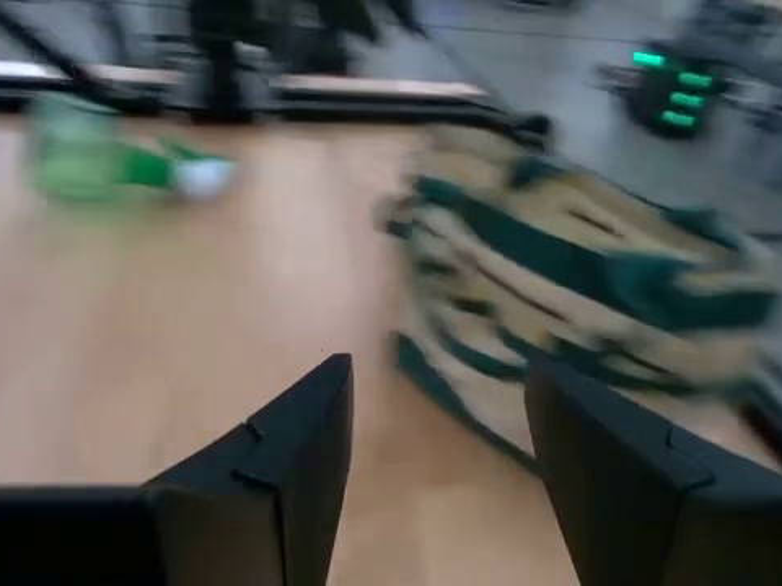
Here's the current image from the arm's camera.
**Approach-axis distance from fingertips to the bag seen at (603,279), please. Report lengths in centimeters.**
11.5 centimeters

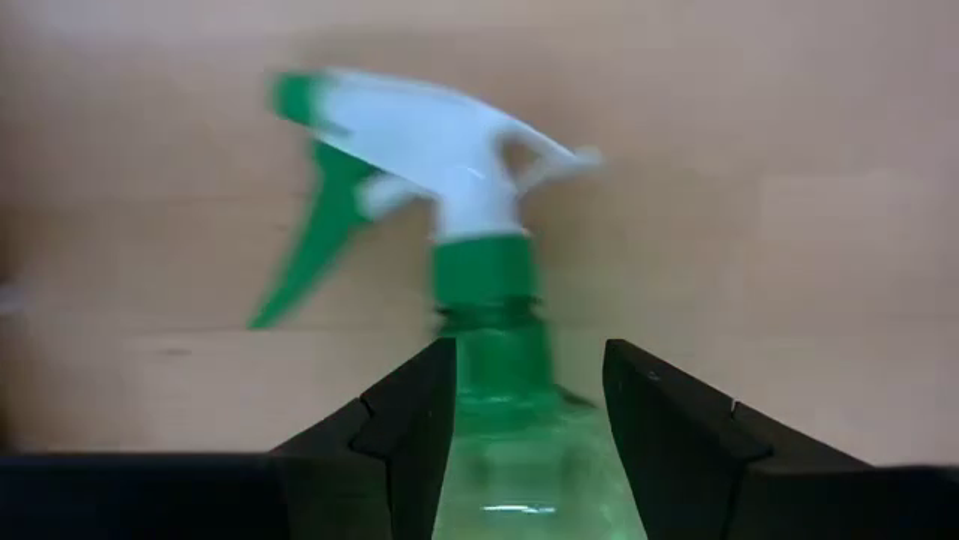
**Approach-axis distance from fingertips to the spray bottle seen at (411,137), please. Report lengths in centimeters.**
2.9 centimeters

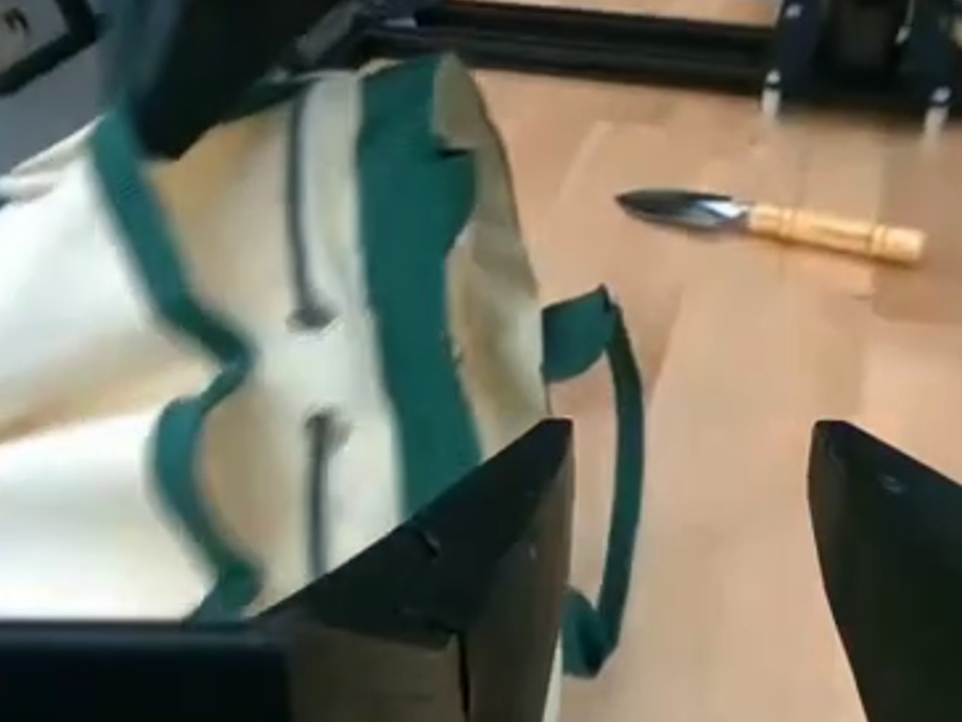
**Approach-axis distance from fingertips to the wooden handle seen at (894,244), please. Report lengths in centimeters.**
33.7 centimeters

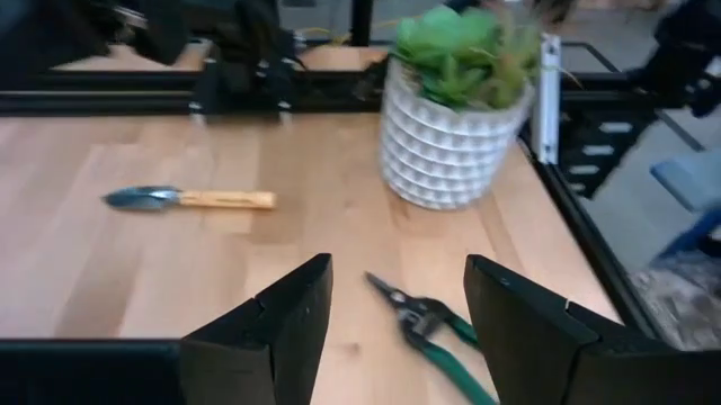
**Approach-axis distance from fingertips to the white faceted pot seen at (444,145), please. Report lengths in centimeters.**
21.7 centimeters

